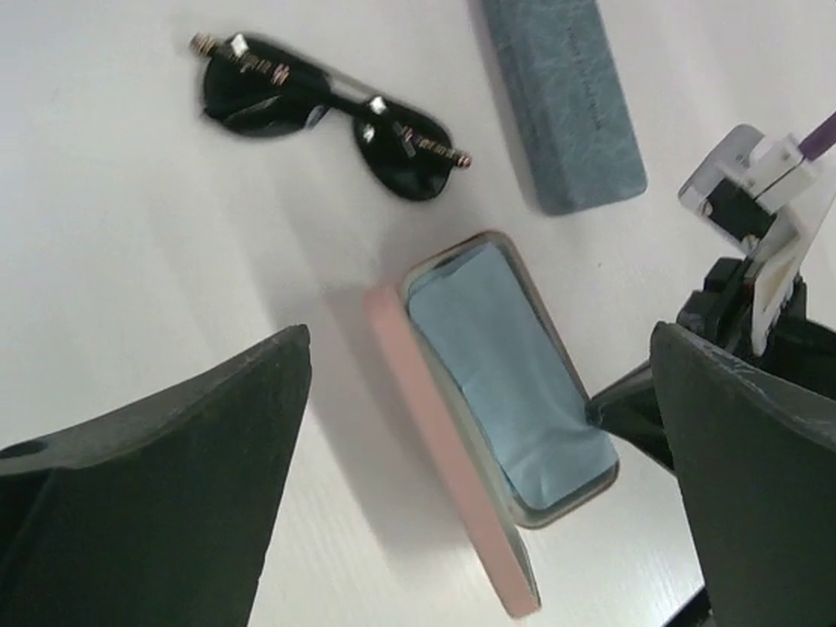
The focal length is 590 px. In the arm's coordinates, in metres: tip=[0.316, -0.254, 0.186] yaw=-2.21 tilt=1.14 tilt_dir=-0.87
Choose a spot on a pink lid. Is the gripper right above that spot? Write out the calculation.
Pink lid: at (490, 528)
Spot straight below the gripper: (333, 361)
Error right in the picture ≈ 0.050 m
Error up in the picture ≈ -0.070 m
Picture right, in the arm's axes = (cos(yaw), sin(yaw)) = (cos(-2.21), sin(-2.21)) = (-0.597, -0.803)
Picture up, in the arm's axes = (-sin(yaw), cos(yaw)) = (0.803, -0.597)
Move = error right · picture right + error up · picture up = 0.050 · (-0.597, -0.803) + (-0.070) · (0.803, -0.597) = (-0.086, 0.002) m
Target = tip + move = (0.316, -0.254) + (-0.086, 0.002) = (0.230, -0.252) m
Distance to move = √((-0.086)² + 0.002²) = 0.086 m
Lined up (within 0.02 m)? 0.086 ≥ 0.02, so no
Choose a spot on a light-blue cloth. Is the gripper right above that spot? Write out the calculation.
Light-blue cloth: at (470, 306)
Spot straight below the gripper: (333, 361)
Error right in the picture ≈ 0.065 m
Error up in the picture ≈ 0.028 m
Picture right, in the arm's axes = (cos(yaw), sin(yaw)) = (cos(-2.21), sin(-2.21)) = (-0.597, -0.803)
Picture up, in the arm's axes = (-sin(yaw), cos(yaw)) = (0.803, -0.597)
Move = error right · picture right + error up · picture up = 0.065 · (-0.597, -0.803) + 0.028 · (0.803, -0.597) = (-0.016, -0.069) m
Target = tip + move = (0.316, -0.254) + (-0.016, -0.069) = (0.300, -0.323) m
Distance to move = √((-0.016)² + (-0.069)²) = 0.071 m
Lined up (within 0.02 m)? 0.071 ≥ 0.02, so no
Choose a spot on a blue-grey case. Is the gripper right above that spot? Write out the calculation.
Blue-grey case: at (558, 65)
Spot straight below the gripper: (333, 361)
Error right in the picture ≈ 0.119 m
Error up in the picture ≈ 0.177 m
Picture right, in the arm's axes = (cos(yaw), sin(yaw)) = (cos(-2.21), sin(-2.21)) = (-0.597, -0.803)
Picture up, in the arm's axes = (-sin(yaw), cos(yaw)) = (0.803, -0.597)
Move = error right · picture right + error up · picture up = 0.119 · (-0.597, -0.803) + 0.177 · (0.803, -0.597) = (0.071, -0.201) m
Target = tip + move = (0.316, -0.254) + (0.071, -0.201) = (0.387, -0.455) m
Distance to move = √(0.071² + (-0.201)²) = 0.213 m
Lined up (within 0.02 m)? 0.213 ≥ 0.02, so no
